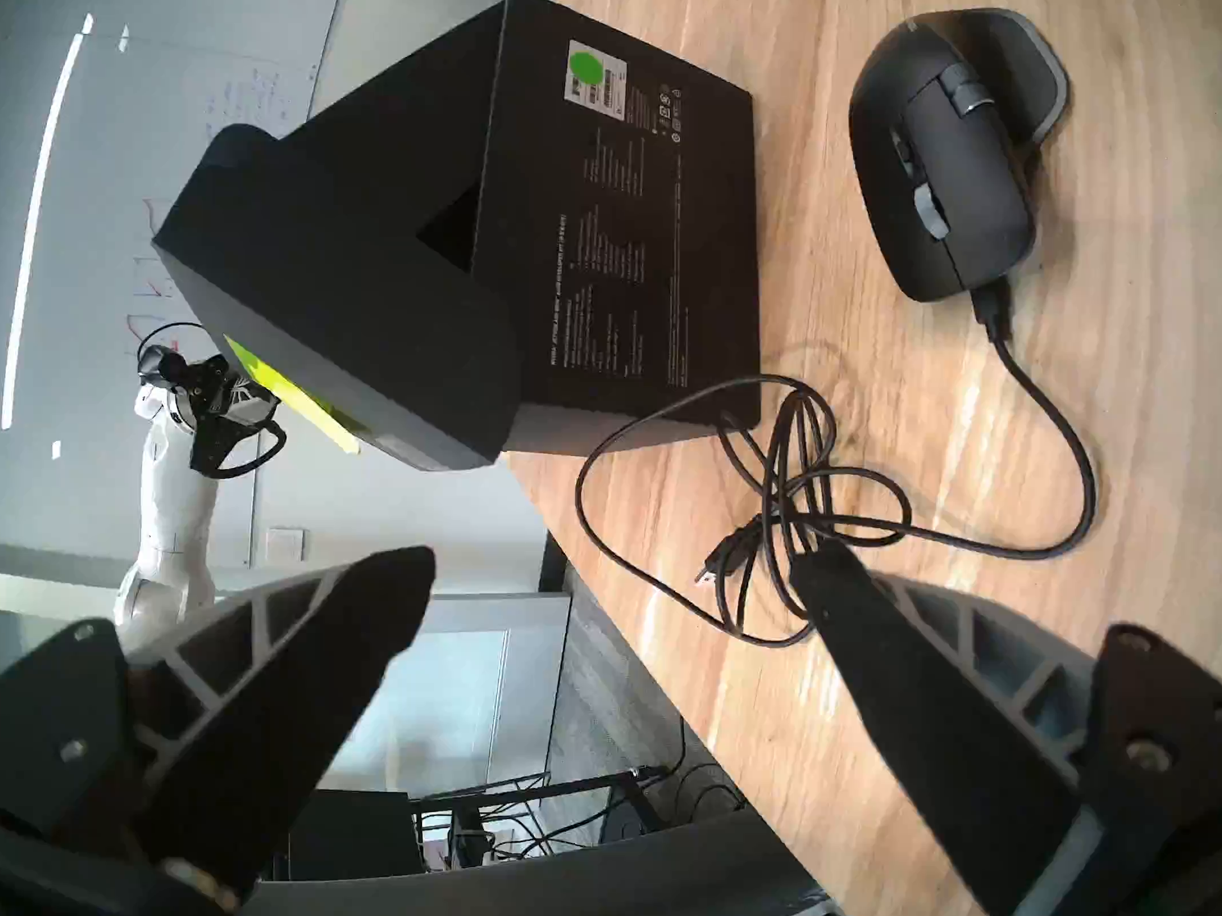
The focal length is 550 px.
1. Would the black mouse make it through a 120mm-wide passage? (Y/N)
Y
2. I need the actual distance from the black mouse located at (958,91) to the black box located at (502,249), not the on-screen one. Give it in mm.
approximately 178mm
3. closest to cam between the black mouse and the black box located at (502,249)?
the black mouse
